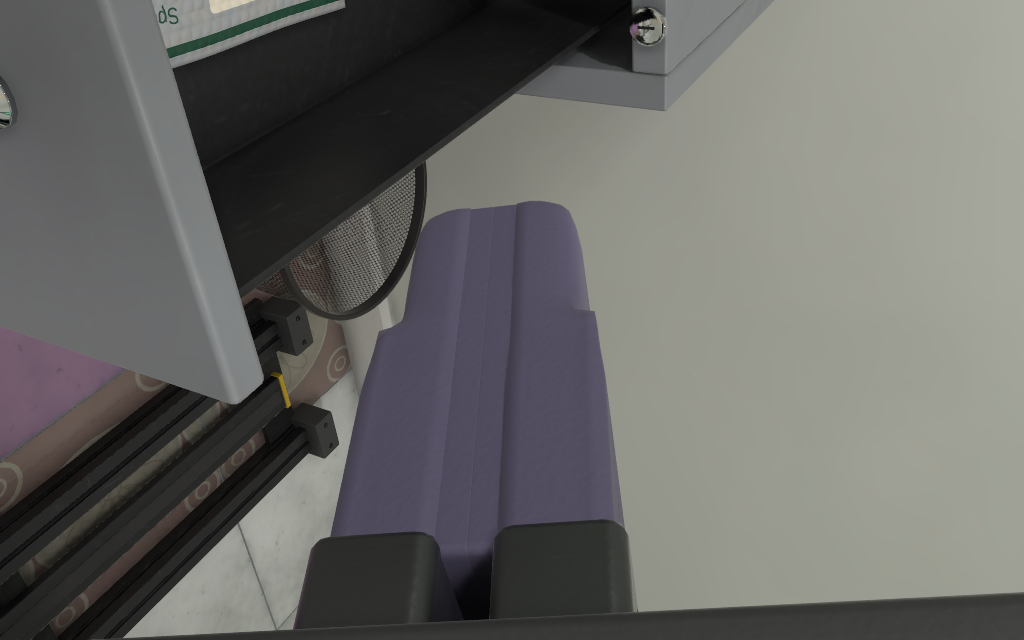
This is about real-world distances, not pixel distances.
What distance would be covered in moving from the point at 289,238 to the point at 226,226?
32 mm

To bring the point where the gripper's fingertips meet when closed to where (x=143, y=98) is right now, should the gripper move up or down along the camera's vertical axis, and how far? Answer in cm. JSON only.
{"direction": "up", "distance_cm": 5.8}

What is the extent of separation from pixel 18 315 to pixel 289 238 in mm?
102

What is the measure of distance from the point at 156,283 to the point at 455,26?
347 mm

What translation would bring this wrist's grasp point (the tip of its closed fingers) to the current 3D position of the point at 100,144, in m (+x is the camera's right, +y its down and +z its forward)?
(-0.117, -0.048, 0.130)

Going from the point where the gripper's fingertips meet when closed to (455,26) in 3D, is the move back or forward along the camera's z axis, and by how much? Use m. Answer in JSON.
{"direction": "forward", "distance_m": 0.446}

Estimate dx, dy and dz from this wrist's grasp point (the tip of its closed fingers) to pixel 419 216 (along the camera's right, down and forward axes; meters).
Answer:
(-0.113, -0.124, 0.991)

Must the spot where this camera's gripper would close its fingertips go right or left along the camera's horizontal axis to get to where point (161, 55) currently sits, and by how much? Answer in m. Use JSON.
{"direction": "left", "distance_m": 0.095}

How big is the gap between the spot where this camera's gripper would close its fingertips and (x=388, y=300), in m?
1.319

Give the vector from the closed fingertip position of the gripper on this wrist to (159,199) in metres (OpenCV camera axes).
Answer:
(-0.100, -0.033, 0.131)

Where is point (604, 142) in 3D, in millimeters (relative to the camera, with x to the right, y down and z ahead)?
(110, -211, 1101)

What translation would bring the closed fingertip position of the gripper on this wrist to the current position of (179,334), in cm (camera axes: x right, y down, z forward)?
(-10.7, 0.6, 16.4)

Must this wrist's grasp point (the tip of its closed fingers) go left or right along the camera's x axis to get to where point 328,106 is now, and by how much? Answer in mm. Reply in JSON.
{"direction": "left", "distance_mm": 96}

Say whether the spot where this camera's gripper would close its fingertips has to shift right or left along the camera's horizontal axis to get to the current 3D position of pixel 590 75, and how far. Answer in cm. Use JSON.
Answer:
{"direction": "right", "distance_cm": 4.6}

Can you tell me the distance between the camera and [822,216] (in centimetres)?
101.7

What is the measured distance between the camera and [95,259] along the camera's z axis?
0.970 feet

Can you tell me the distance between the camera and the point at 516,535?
0.078 metres

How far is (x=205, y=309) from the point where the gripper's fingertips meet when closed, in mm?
178

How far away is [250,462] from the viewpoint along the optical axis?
136.7cm

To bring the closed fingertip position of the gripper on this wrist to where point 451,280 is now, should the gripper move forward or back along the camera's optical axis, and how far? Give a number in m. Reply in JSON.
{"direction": "back", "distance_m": 0.024}
